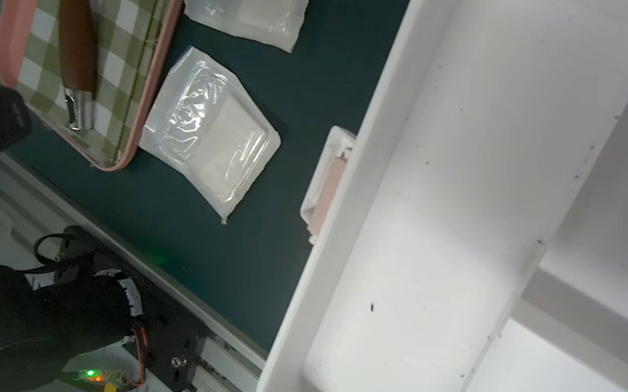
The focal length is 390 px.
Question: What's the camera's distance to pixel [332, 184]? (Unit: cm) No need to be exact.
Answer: 17 cm

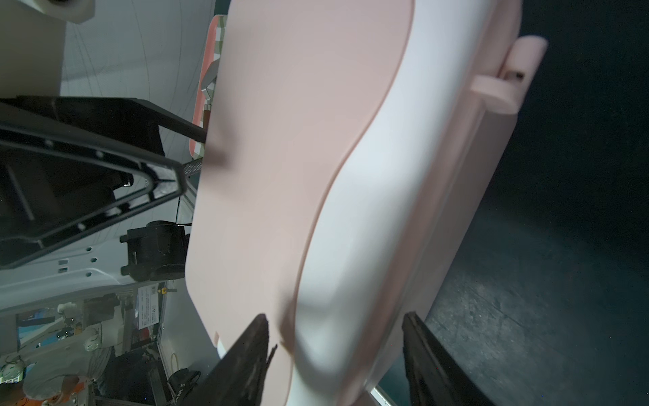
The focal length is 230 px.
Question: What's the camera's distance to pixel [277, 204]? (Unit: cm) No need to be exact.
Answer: 10 cm

